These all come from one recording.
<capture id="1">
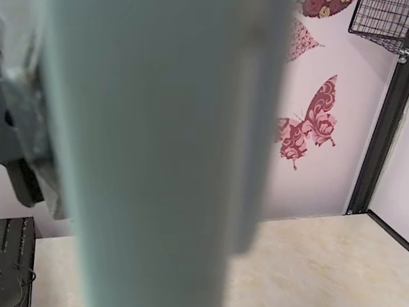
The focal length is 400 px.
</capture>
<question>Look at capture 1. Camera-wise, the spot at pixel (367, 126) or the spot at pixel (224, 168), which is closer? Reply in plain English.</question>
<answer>Should be the spot at pixel (224, 168).</answer>
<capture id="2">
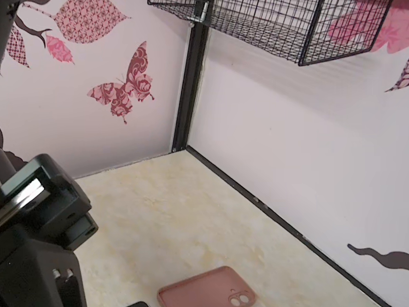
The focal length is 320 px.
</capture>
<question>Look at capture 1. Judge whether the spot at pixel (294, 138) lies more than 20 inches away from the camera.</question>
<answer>Yep.</answer>
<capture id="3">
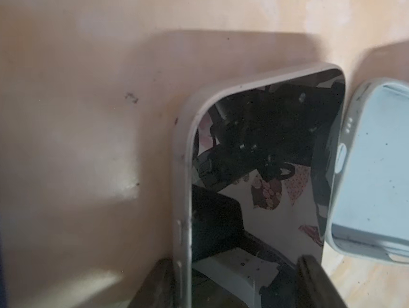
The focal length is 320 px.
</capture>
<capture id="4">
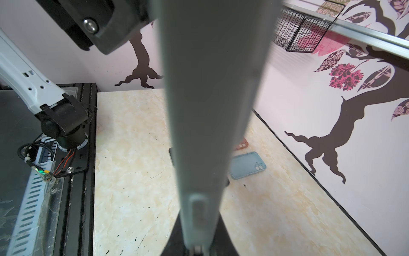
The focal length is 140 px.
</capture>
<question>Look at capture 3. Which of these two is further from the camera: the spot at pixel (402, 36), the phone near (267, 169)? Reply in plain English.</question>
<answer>The spot at pixel (402, 36), it's more distant.</answer>
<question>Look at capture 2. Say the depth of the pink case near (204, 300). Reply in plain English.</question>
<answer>I'd say 21 inches.</answer>
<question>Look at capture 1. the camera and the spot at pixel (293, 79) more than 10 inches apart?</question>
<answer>Yep.</answer>
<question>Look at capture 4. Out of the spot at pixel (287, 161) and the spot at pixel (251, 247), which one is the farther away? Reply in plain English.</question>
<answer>The spot at pixel (287, 161) is the farther one.</answer>
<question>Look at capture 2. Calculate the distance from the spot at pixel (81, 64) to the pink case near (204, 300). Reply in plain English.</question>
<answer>About 20 inches.</answer>
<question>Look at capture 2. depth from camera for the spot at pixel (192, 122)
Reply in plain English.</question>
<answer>Its depth is about 38 inches.</answer>
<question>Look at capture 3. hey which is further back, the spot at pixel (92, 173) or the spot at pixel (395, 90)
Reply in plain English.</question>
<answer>I'd go with the spot at pixel (395, 90).</answer>
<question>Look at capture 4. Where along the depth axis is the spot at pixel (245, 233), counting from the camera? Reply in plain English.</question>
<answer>Close to 15 inches.</answer>
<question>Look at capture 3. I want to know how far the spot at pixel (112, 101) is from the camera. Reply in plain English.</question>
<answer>The spot at pixel (112, 101) sits about 3 inches away.</answer>
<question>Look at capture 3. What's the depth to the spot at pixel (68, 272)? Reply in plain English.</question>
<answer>Somewhere near 3 inches.</answer>
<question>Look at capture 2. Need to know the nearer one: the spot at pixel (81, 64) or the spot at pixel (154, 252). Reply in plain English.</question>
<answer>The spot at pixel (154, 252) sits closer.</answer>
